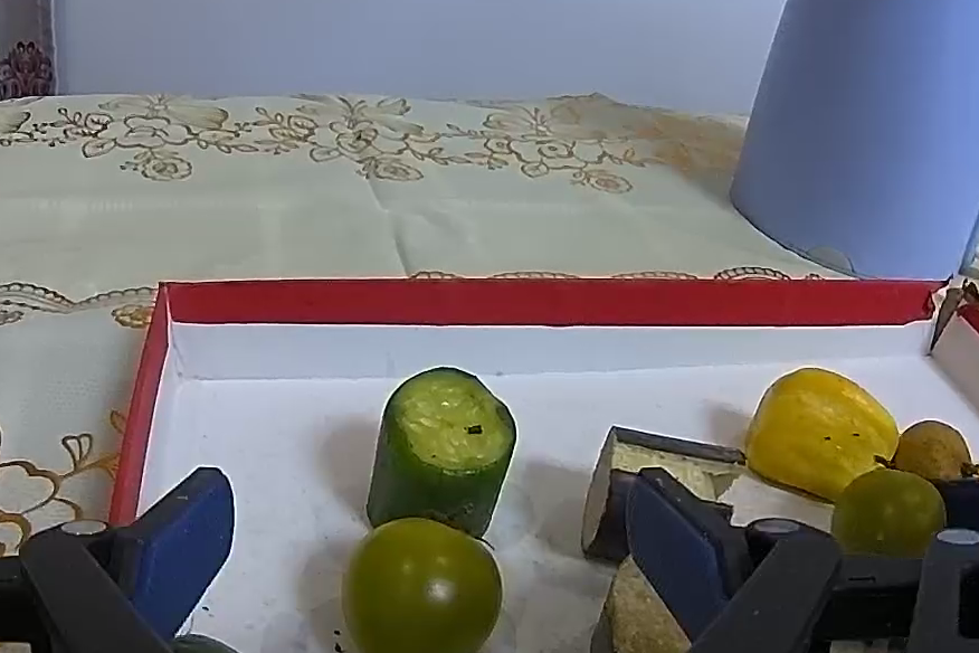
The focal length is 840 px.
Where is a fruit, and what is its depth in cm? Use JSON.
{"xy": [424, 590], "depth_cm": 16.3}
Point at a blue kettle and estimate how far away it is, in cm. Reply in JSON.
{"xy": [876, 161], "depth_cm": 38.4}
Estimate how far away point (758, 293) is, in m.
0.295
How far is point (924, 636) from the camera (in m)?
0.065
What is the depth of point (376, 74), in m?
1.091
